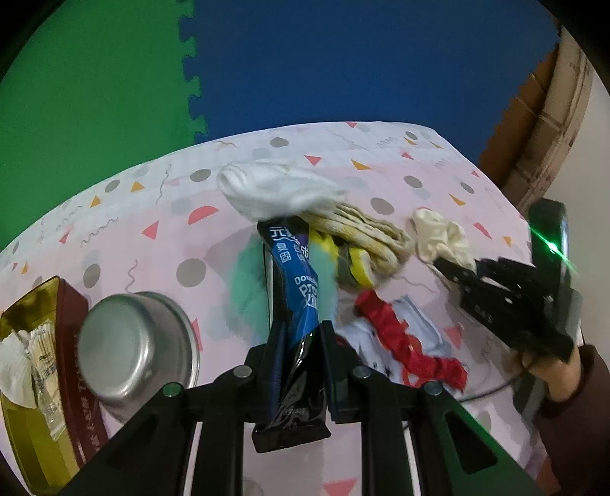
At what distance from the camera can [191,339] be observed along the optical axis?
173mm

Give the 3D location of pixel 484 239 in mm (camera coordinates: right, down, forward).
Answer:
(276, -36, 270)

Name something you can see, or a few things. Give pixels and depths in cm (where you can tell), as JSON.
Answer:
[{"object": "cardboard box", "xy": [549, 115]}, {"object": "red scrunchie", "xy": [400, 336], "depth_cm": 16.0}, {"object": "metal bowl", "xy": [137, 343], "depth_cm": 12.9}, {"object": "white sock", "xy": [275, 187], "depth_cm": 15.6}]

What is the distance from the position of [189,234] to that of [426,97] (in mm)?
607

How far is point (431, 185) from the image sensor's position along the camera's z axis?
325 mm

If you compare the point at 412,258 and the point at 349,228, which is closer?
the point at 349,228

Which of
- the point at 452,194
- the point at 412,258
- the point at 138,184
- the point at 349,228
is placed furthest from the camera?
the point at 452,194

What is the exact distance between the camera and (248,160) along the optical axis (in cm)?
31.7

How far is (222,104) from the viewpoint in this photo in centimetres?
31.6

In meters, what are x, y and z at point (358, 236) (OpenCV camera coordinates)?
(0.046, -0.021, 0.180)

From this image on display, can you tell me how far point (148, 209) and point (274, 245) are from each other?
21.9 centimetres

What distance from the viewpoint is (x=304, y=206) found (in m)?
0.161

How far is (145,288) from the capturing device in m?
0.196

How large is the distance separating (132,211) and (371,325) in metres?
0.317

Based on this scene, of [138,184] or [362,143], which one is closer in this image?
[138,184]

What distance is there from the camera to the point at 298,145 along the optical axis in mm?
348

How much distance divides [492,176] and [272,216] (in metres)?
1.360

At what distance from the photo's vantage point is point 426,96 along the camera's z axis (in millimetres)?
411
